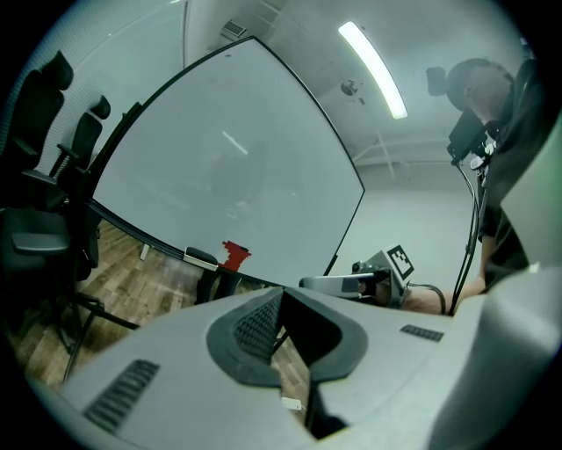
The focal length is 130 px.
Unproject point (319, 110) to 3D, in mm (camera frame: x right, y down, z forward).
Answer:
(165, -494, 461)

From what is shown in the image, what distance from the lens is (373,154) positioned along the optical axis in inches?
64.99

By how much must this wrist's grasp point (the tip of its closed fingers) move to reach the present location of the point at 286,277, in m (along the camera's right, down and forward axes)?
(0.016, 0.179, 0.442)

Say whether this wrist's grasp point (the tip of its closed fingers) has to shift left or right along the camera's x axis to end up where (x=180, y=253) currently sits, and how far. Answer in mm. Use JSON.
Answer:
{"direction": "left", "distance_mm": 286}

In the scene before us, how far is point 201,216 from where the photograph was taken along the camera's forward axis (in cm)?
33.7

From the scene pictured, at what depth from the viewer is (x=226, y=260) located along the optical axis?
1.314ft

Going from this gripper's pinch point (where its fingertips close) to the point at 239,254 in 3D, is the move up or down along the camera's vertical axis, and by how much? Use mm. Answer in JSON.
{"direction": "down", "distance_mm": 48}

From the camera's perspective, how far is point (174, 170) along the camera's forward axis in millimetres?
274

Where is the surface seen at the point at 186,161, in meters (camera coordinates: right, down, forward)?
(-0.247, -0.164, 0.286)

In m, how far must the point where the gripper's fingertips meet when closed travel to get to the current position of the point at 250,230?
0.336

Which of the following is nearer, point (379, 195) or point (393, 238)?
point (393, 238)

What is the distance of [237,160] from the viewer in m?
0.358

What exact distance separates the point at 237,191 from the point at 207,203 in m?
0.093

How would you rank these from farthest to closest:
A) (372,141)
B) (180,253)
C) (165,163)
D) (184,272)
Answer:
1. (372,141)
2. (184,272)
3. (180,253)
4. (165,163)

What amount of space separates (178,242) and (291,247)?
0.392 m

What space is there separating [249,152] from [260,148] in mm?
39

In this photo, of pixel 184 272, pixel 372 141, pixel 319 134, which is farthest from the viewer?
pixel 372 141

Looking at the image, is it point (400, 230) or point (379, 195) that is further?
point (379, 195)

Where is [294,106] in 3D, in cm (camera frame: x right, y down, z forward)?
(5.1, -44.0, 40.2)

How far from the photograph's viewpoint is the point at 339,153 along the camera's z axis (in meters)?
0.574

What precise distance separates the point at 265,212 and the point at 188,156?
0.927 feet

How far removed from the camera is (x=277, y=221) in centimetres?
47.1

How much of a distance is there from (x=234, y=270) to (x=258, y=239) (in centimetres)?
13.3

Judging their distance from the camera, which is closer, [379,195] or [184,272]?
[184,272]

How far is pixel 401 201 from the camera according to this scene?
134.5 centimetres

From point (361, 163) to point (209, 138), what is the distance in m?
2.336

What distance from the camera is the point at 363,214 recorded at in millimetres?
1669
